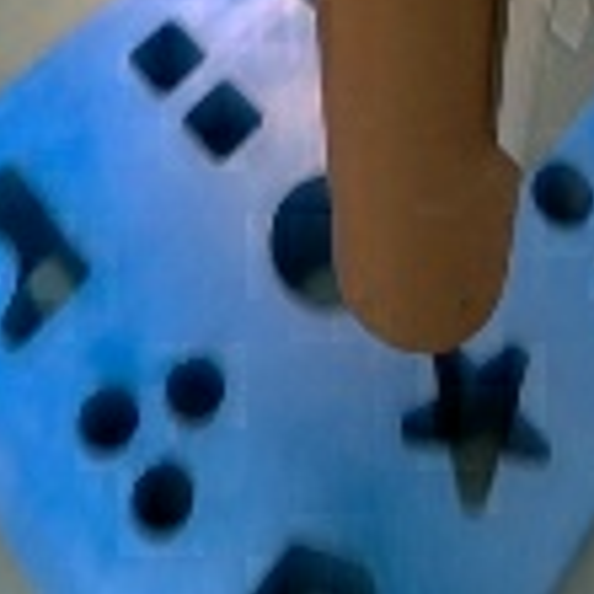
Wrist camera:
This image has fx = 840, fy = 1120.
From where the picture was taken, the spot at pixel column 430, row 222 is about 0.149 metres away.
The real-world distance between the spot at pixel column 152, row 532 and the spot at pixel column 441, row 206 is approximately 0.151 metres.
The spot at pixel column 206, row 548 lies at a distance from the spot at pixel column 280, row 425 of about 0.034 metres.
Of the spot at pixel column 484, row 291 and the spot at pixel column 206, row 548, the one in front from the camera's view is the spot at pixel column 484, row 291.
